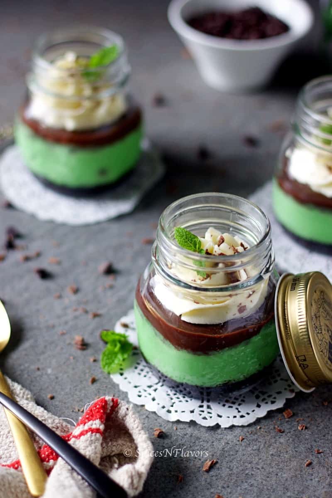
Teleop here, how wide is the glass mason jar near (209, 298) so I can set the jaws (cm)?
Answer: 6.6
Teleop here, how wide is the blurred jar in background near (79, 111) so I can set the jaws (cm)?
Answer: 7.6
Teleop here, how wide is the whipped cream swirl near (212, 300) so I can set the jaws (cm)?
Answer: 5.2
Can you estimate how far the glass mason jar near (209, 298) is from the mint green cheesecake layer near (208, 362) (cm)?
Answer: 3.2
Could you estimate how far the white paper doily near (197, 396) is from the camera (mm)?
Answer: 457
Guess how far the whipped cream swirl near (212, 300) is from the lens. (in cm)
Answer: 42.7
